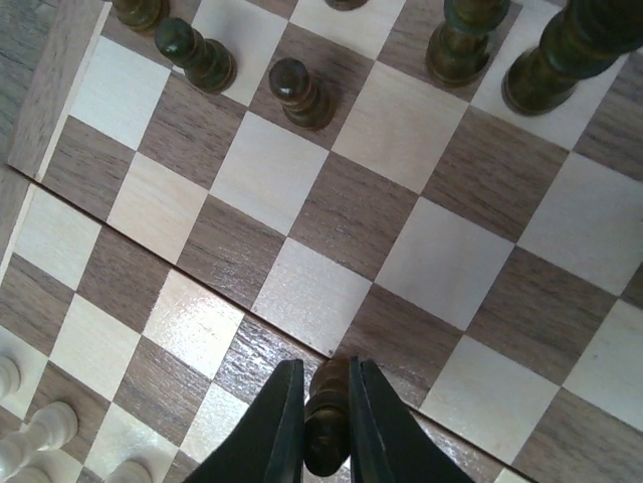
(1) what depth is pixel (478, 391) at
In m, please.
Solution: 0.117 m
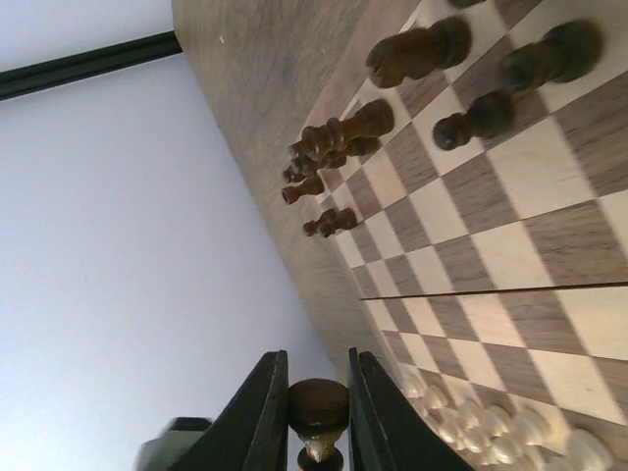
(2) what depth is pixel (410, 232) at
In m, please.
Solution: 0.219 m
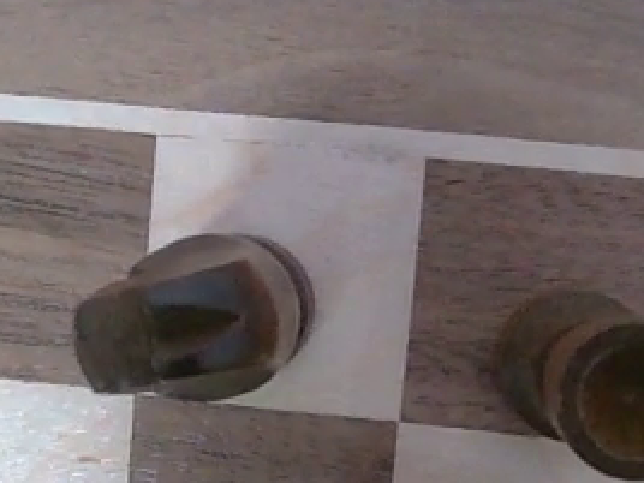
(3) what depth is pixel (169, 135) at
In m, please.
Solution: 0.108 m
